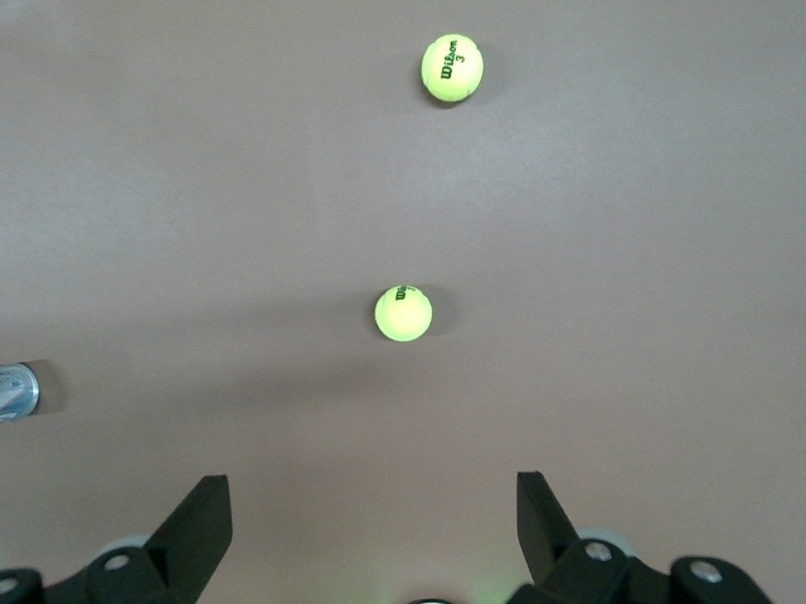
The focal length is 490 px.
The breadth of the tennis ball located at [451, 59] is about 6.6 centimeters.
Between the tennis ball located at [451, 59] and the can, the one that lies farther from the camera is the can.
